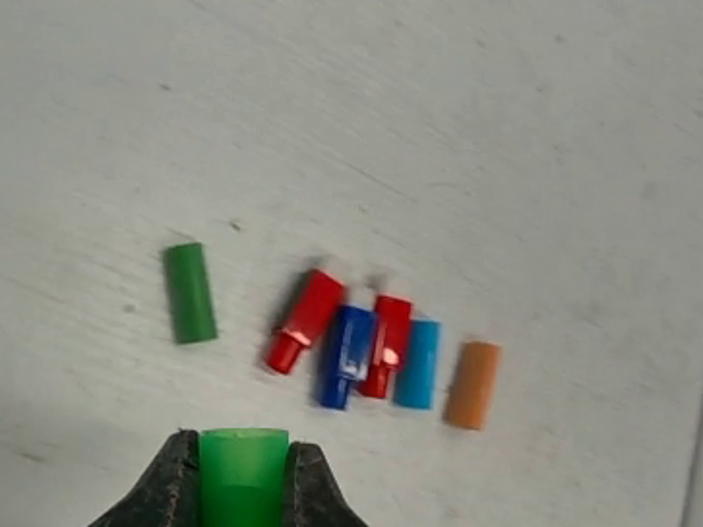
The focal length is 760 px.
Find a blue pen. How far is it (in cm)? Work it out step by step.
Position in the image: (347, 351)
Opposite edges: (336, 409), (360, 290)
Apparent size = √((360 − 336)² + (409 − 290)²) = 121 px
True size ≈ 4.2 cm
Depth = focal length × true size / apparent size = 760 × 4.2 / 121 = 26.4 cm
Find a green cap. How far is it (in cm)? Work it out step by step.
Position in the image: (184, 260)
Opposite edges: (181, 244), (196, 341)
Apparent size = √((196 − 181)² + (341 − 244)²) = 98 px
True size ≈ 3.0 cm
Depth = focal length × true size / apparent size = 760 × 3.0 / 98 = 23.3 cm
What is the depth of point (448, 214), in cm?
27.0
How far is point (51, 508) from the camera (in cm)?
22.9
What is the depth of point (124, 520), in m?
0.101
